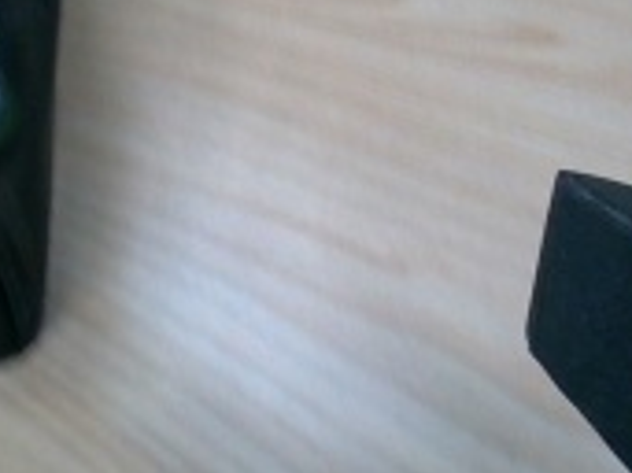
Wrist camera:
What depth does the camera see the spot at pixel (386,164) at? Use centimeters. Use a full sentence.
In this image, the depth of the spot at pixel (386,164) is roughly 22.3 cm.
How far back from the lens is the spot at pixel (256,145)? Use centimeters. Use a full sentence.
In this image, the depth of the spot at pixel (256,145) is roughly 22.8 cm.
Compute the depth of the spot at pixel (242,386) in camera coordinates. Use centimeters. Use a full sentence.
The camera sees the spot at pixel (242,386) at a depth of 18.6 cm.
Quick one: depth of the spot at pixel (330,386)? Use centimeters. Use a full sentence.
Measured from the camera, the spot at pixel (330,386) is 18.6 cm away.
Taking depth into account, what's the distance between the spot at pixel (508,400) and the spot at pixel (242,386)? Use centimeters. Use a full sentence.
The estimated distance from the spot at pixel (242,386) to the spot at pixel (508,400) is 5.7 cm.
